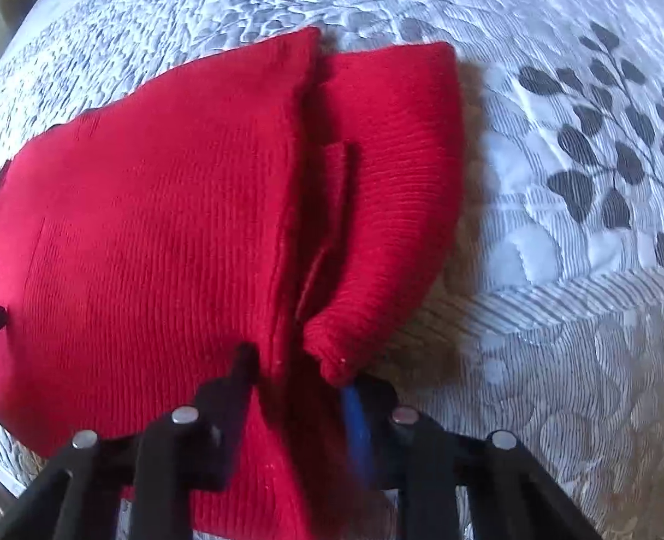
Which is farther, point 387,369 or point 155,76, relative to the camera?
point 155,76

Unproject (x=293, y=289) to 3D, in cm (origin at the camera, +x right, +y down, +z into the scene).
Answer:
(-1.3, 0.7, 11.2)

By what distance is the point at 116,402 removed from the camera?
116 millimetres

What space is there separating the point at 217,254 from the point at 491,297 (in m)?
0.107

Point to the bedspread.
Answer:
(593, 186)

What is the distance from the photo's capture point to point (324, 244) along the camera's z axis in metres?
0.116

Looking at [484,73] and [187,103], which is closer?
[484,73]

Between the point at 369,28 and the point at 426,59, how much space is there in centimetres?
6.7

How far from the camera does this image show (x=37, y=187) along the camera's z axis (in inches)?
7.15

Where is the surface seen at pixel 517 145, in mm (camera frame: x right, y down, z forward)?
(82, -53, 123)

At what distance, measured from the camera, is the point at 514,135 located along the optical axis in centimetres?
12.4

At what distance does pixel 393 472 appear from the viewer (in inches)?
2.61

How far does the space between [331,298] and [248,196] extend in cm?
5.4

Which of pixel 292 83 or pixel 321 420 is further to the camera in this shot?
pixel 292 83

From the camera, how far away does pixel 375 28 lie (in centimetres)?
16.1

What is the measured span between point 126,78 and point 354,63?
233 mm

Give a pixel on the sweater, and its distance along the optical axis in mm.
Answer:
(141,241), 133 mm

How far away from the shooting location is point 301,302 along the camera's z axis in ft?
0.364

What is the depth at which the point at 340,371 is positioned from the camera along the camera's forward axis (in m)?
0.096
